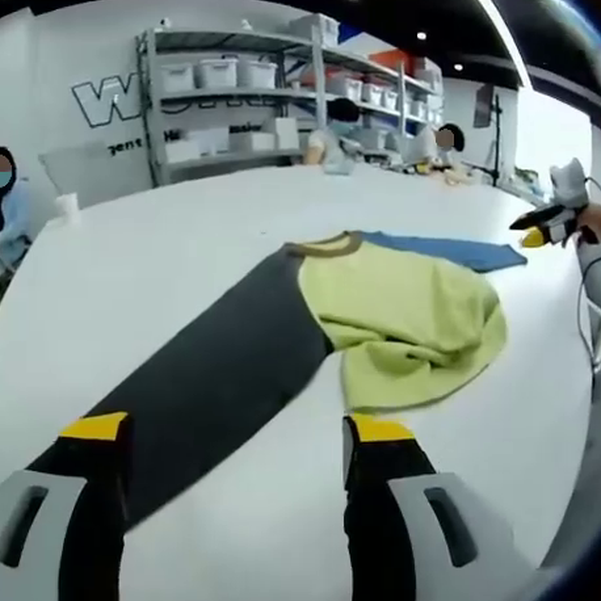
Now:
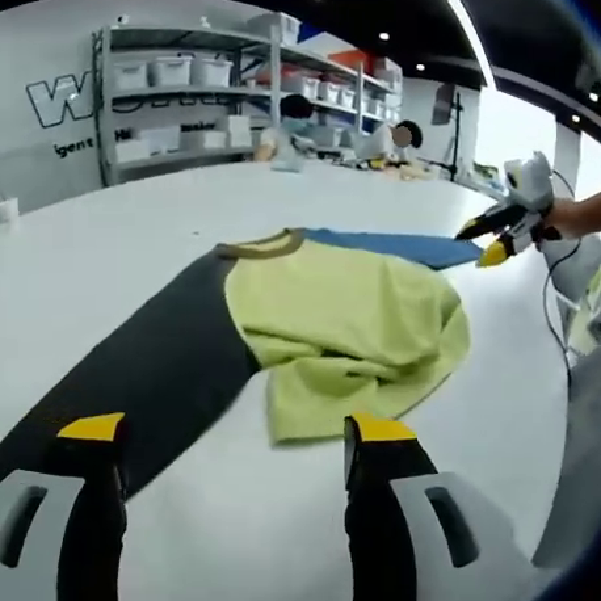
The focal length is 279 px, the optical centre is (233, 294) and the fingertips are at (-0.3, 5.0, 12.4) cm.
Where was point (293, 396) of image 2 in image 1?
[363, 373]
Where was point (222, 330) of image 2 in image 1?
[301, 317]
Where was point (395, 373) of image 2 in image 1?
[445, 358]
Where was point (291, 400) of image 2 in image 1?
[362, 376]
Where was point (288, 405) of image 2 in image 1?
[360, 380]
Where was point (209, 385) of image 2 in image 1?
[291, 363]
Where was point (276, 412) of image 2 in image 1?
[350, 386]
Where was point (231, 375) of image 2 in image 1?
[311, 355]
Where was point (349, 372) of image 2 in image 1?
[409, 354]
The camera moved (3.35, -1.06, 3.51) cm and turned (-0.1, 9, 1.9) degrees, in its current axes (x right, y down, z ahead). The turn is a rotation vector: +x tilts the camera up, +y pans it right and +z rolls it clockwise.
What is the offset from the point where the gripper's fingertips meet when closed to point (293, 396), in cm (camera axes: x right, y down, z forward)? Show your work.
In image 1: (363, 373)
Lens distortion: significant, but it mostly cancels in the depth
Corrected for the turn = (363, 373) rotated by (0.1, -9, -1.9) degrees = (315, 365)
Parallax in y = 365 - 396 = -31 px
Pixels from centre = 365 - 294 = 71 px
Depth = (focal length * move down - pixels from centre * move ahead) / parallax = (279 * (-1.06) - 71 * 3.51) / (-31) = (-295.74 - 249.21) / (-31) = -544.95 / (-31) = 17.6 cm
Right of the camera ≈ 4.0 cm
Down from the camera ≈ 6.9 cm
Offset = (right, down, depth) - fingertips = (4.0, 6.9, 17.6) - (-0.3, 5.0, 12.4) = (4.3, 1.9, 5.2) cm
If I closed now, would that point be between the fingertips? no
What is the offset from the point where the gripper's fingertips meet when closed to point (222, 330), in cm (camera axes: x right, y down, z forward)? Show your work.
In image 1: (301, 317)
Lens distortion: small
Corrected for the turn = (301, 317) rotated by (0.1, -9, -1.9) degrees = (257, 314)
Parallax in x = 257 - 222 = 35 px
Pixels from centre = 257 - 233 = 24 px
Depth = (focal length * move right - pixels from centre * move ahead) / parallax = (279 * 3.35 - 24 * 3.51) / 35 = (934.65 - 84.24) / 35 = 850.41 / 35 = 24.3 cm
Right of the camera = (x - centre x) * depth / focal length = (222 - 233) * 24.3 / 279 = -1.0 cm
Down from the camera = (y - centre y) * depth / focal length = (330 - 294) * 24.3 / 279 = 3.1 cm
Offset = (right, down, depth) - fingertips = (-1.0, 3.1, 24.3) - (-0.3, 5.0, 12.4) = (-0.7, -1.9, 11.9) cm
If I closed now, would that point be between the fingertips? no
